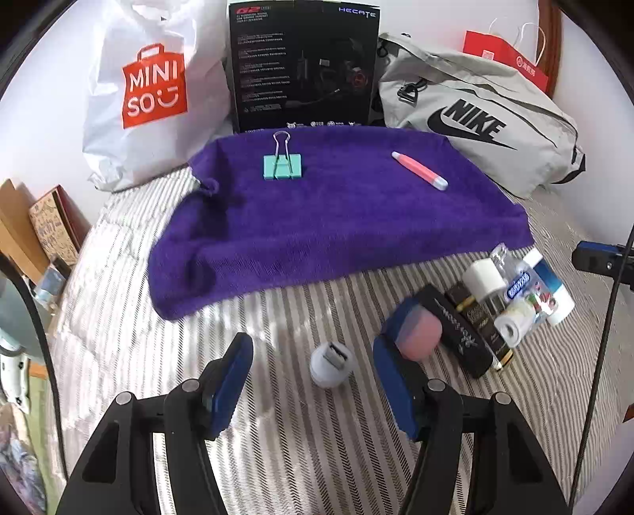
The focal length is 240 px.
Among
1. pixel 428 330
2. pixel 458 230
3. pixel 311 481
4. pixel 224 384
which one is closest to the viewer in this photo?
pixel 224 384

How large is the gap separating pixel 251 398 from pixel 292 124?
14.23 inches

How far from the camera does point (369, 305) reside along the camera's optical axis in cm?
16.8

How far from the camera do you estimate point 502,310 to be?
0.489 ft

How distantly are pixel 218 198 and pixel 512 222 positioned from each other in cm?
28.8

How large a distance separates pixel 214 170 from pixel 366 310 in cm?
19.7

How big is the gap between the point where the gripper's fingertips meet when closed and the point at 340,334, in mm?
32

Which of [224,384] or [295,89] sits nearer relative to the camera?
[224,384]

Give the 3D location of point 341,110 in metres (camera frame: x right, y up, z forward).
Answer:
(0.044, 0.256, 0.315)

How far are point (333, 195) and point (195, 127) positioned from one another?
20.6 cm

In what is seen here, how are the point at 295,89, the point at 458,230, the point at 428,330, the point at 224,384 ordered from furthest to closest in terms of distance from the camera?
the point at 295,89 > the point at 458,230 > the point at 428,330 > the point at 224,384

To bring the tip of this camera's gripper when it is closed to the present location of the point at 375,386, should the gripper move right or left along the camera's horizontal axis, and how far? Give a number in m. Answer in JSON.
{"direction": "right", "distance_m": 0.038}

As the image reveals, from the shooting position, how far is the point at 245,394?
0.428 ft

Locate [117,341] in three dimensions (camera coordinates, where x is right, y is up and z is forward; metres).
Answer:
(-0.157, -0.053, 0.143)

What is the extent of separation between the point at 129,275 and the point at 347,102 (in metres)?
0.371

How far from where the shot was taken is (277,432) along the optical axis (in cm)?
11.8

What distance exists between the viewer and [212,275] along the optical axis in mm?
157

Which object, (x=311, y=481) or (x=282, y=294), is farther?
(x=282, y=294)

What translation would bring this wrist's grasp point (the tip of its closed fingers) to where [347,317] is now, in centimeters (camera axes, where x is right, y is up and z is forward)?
(2.3, 0.6, 3.3)

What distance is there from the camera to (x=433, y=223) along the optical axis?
167 millimetres

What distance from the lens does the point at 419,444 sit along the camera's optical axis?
110mm

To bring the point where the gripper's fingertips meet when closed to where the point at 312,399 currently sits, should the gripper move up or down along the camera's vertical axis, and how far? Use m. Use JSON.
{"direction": "down", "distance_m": 0.039}

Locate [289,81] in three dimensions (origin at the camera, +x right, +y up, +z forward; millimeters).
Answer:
(-34, 274, 264)

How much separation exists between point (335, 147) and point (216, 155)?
0.503 ft

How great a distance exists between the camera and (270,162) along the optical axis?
24.5 centimetres

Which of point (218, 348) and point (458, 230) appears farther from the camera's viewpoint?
point (458, 230)
